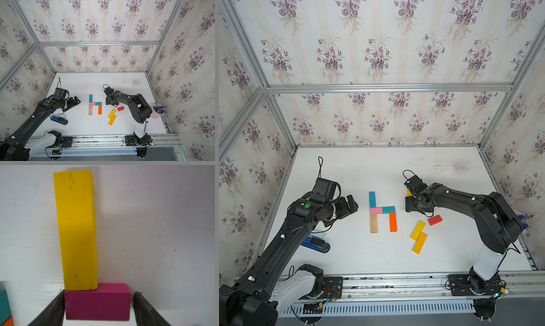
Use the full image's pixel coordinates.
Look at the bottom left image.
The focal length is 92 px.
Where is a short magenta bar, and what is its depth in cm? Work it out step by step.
Location: (97, 302)
Endpoints: (64, 301), (130, 302)
Size in the image = √((130 - 64)² + (302 - 301)²) = 66 px
Actual size ≈ 6.1 cm
Distance from the camera = focal length × actual size / size in the image = 92 × 6.1 / 66 = 8.5 cm
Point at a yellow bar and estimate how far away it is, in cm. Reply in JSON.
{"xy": [77, 230], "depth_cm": 7.7}
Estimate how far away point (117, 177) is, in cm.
8.4
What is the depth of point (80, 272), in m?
0.082
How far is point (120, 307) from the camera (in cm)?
8.5
